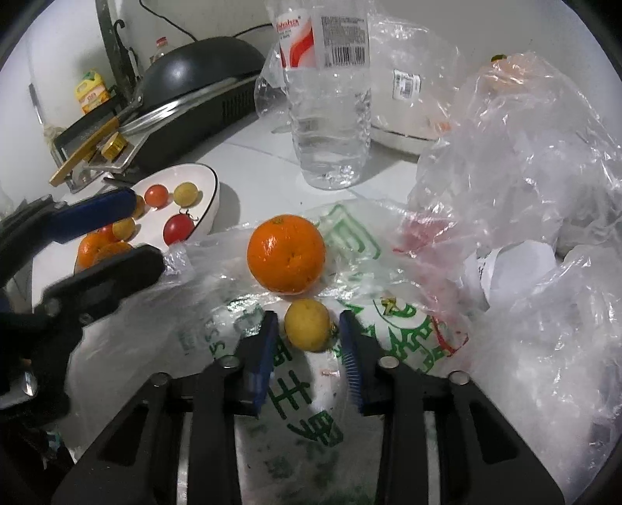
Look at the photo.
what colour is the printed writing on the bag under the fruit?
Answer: mostly green, with a bit of red
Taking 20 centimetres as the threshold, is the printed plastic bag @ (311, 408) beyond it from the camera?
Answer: no
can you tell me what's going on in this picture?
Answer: a gripper is reaching toward a small round fruit on a crinkly plastic bag, with an orange, a plate of fruit, a bottle and a wok on the counter around it.
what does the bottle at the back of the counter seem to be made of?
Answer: it looks like it's made of clear plastic.
